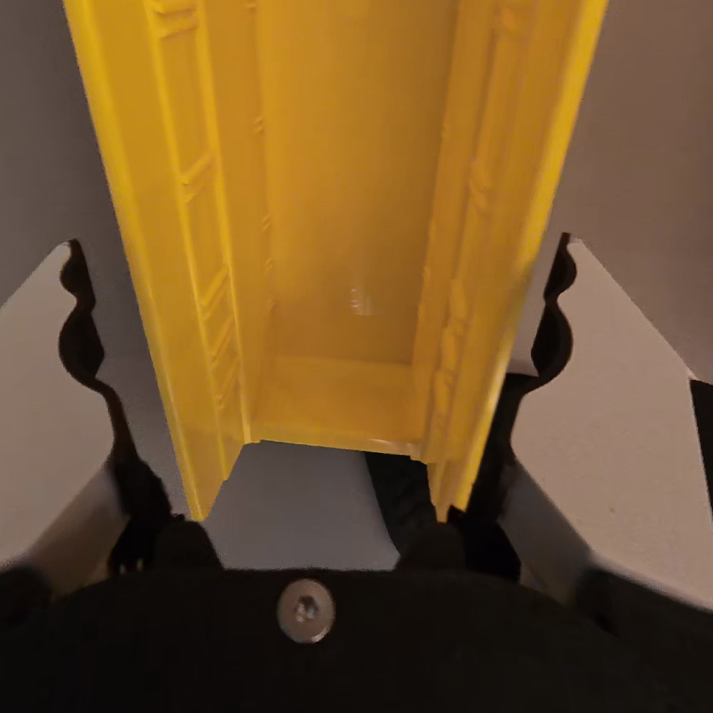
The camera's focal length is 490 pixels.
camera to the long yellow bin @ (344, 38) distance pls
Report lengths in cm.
About 16.5 centimetres.

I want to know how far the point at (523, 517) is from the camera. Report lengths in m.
About 0.074 metres.

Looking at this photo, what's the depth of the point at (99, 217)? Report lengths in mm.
About 230 millimetres.

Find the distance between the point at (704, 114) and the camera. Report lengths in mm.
About 186 millimetres.

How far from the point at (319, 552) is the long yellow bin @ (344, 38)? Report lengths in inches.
About 14.7 inches.

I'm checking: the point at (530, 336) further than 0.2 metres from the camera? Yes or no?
Yes.

